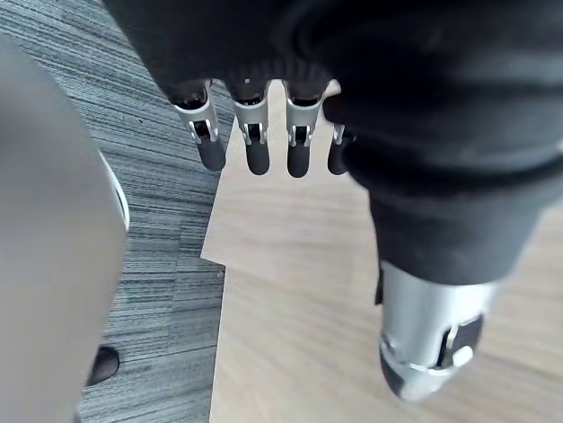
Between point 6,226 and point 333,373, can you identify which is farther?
point 333,373

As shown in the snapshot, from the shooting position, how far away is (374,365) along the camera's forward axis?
29.5 cm

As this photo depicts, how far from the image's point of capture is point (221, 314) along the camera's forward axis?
64.2 cm

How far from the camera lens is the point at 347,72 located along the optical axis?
5.2 centimetres

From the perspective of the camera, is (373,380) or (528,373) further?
(373,380)

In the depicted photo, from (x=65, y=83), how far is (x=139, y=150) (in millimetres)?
158

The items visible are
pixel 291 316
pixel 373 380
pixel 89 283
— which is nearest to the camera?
pixel 89 283

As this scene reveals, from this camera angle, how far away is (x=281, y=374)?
0.43 m

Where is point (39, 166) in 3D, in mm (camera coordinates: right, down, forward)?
(-117, -22, 135)

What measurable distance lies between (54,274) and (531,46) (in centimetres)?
17.8

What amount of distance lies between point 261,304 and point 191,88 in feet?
1.48

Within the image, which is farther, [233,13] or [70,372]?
[70,372]

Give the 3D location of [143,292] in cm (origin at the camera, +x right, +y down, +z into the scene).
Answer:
(-28.6, 16.8, 56.7)

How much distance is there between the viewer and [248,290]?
0.56 m

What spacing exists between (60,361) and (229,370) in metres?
0.53

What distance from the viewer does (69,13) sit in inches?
20.01

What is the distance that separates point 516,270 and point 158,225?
589 millimetres

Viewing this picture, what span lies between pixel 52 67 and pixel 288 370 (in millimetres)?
653

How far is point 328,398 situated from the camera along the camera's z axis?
1.128 ft

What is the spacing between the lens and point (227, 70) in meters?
0.08

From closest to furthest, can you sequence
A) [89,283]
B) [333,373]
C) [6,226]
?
[6,226]
[89,283]
[333,373]

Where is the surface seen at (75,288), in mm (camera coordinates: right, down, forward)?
(-104, 39, 139)

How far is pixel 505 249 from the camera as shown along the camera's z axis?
0.05 metres
